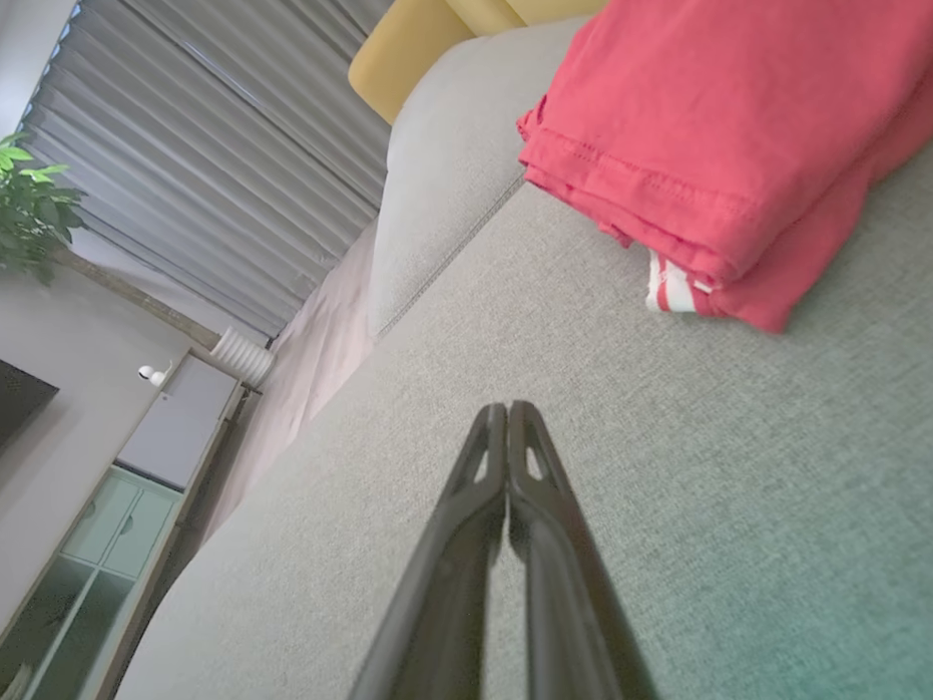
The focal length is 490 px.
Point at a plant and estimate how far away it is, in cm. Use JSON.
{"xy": [0, 209], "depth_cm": 251.8}
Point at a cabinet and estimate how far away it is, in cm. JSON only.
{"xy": [112, 519], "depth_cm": 196.9}
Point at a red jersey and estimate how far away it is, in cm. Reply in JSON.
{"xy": [762, 129], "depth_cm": 14.4}
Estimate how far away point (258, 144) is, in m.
3.297
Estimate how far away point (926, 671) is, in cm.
9.6
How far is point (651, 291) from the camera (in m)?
0.182
